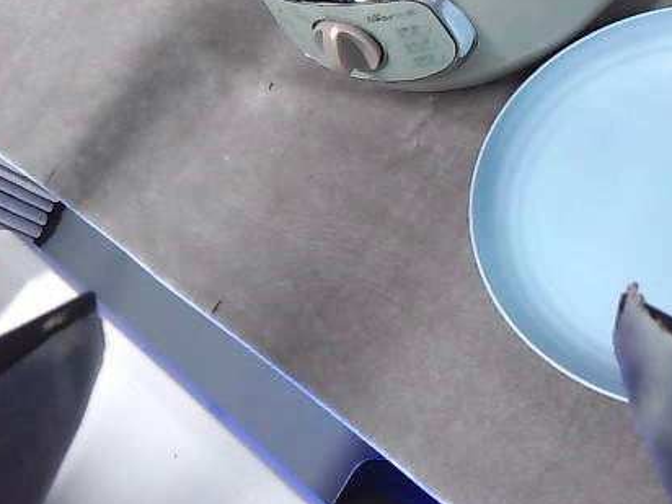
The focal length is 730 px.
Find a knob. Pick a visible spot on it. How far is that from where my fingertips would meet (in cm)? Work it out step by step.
Where the fingertips would meet: pixel (361, 312), depth ≈ 13.4 cm
Knob: pixel (346, 46), depth ≈ 38.1 cm
Forward = object depth − fingertip depth = 38.1 − 13.4 = 24.7 cm
Right of the fingertips ≈ -0.8 cm
Down from the fingertips ≈ -9.0 cm
Distance = √(forward² + right² + down²) = √(24.7² + (-0.8)² + (-9.0)²) = 26.3 cm
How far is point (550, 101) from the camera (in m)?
0.40
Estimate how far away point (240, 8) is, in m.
0.57
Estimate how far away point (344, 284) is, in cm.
42.9
